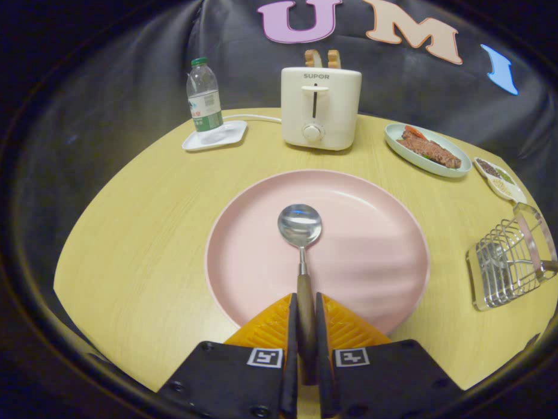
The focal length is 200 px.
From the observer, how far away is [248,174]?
1.009 ft

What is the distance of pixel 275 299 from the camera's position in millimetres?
162

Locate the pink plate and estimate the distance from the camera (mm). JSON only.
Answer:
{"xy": [378, 247], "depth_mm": 184}

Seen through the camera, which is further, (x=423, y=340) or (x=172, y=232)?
(x=172, y=232)

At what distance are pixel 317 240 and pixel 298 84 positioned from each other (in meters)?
0.259

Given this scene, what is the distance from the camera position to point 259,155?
0.345m

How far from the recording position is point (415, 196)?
0.241 m

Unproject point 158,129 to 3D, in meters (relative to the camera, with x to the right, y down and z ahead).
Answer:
(-0.555, -0.407, 0.682)

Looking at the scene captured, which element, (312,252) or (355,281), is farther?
(312,252)

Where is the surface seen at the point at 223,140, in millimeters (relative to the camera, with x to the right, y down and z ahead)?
(-129, -174, 403)

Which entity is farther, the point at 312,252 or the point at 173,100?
the point at 173,100

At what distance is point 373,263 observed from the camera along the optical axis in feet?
0.569

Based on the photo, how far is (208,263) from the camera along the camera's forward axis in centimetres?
16.7

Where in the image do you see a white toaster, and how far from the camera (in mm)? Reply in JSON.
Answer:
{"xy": [320, 108], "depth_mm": 261}

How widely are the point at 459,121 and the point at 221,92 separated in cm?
89.4

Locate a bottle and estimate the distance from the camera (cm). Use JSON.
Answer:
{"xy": [204, 96], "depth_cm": 30.8}

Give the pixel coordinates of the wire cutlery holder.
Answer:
(507, 266)

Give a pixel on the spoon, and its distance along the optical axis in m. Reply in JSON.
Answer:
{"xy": [300, 226], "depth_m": 0.207}

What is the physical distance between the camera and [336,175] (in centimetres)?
24.0

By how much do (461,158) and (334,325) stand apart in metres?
0.468

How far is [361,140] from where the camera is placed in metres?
0.364

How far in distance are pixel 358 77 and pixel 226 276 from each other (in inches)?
13.64

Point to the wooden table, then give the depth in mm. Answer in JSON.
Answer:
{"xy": [149, 235], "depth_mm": 244}
